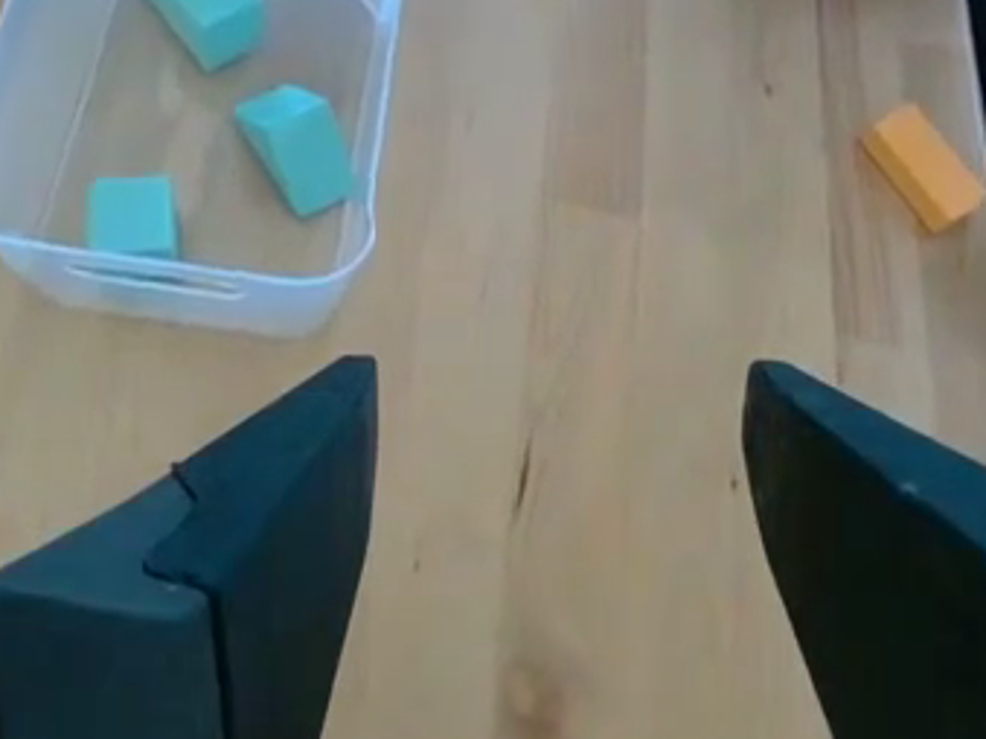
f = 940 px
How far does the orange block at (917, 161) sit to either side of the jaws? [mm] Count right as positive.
208
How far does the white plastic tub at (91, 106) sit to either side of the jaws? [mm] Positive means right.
-177
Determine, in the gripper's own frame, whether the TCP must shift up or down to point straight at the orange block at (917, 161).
down
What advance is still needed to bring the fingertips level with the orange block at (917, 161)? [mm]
357
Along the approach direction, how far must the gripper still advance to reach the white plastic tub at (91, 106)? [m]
0.302
